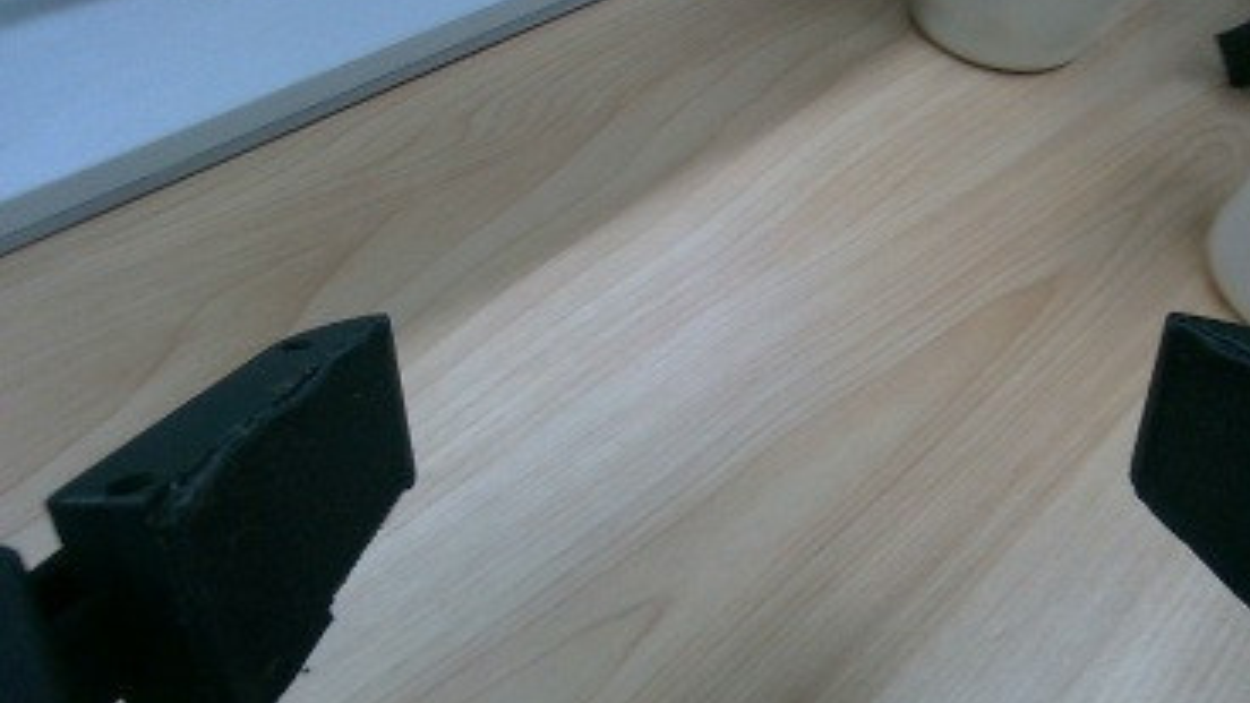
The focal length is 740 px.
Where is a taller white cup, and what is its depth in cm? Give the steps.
Pixel: (1007, 5)
Opposite edges: (915, 10), (1109, 10)
Size in the image = 1109 - 915 = 194 px
Actual size ~ 6.7 cm
Depth = focal length * actual size / size in the image = 740 * 6.7 / 194 = 25.6 cm
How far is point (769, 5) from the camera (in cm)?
29.0
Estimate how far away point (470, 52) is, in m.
0.253
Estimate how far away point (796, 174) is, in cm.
23.5
